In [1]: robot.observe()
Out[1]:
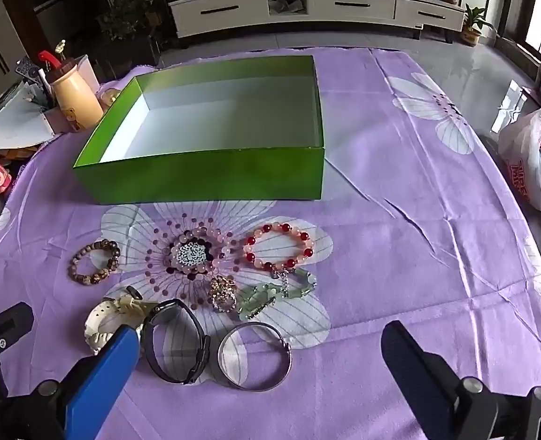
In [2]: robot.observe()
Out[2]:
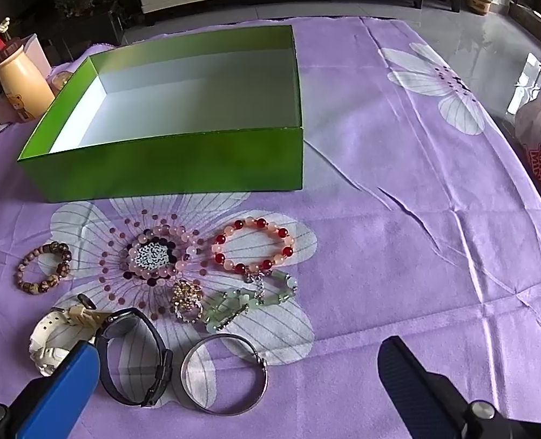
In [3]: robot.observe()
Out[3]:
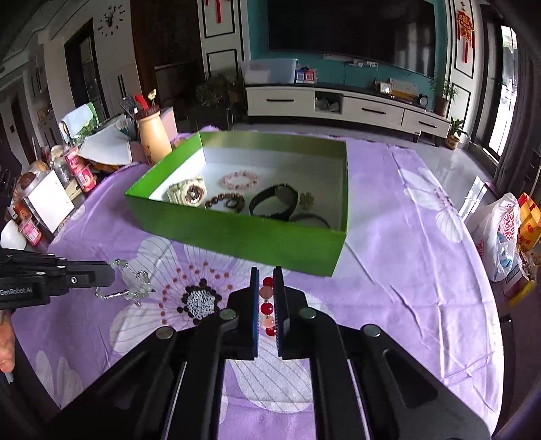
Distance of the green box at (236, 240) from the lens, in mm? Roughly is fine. 215 mm.
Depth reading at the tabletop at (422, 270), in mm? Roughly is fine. 206 mm.
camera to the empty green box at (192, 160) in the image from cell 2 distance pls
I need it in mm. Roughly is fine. 264 mm.
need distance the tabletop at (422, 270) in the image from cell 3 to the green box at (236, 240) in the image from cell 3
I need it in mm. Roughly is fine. 236 mm.
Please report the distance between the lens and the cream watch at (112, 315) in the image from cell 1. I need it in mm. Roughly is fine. 245 mm.
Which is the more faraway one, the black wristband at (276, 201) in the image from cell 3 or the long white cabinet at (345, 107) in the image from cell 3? The long white cabinet.
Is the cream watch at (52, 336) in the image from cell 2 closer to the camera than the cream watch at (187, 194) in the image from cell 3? Yep.
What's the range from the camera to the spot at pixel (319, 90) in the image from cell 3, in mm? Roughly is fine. 1456 mm.
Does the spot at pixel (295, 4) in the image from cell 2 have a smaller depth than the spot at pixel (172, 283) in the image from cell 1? Nope.
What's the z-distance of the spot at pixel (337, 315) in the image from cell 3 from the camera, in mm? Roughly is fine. 184 mm.
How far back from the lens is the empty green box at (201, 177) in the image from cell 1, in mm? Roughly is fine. 280 mm.
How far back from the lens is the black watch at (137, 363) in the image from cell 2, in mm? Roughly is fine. 216 mm.
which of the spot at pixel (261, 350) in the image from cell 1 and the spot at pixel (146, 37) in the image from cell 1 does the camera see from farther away The spot at pixel (146, 37) in the image from cell 1.
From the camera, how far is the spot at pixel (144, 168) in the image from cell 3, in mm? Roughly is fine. 437 mm.
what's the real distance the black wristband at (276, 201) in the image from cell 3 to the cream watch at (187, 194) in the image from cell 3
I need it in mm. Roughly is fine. 133 mm.
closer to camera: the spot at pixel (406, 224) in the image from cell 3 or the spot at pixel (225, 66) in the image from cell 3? The spot at pixel (406, 224) in the image from cell 3.
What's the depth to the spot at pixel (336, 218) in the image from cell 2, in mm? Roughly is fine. 278 mm.
